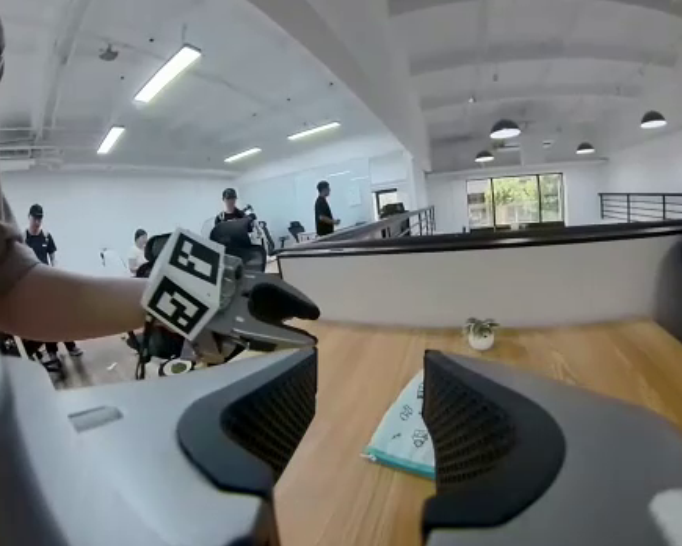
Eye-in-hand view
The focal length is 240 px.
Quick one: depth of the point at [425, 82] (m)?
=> 3.57
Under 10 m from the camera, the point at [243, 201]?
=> Yes
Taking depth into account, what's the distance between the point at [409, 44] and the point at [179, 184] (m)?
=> 6.25
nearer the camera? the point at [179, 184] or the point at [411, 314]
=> point at [411, 314]
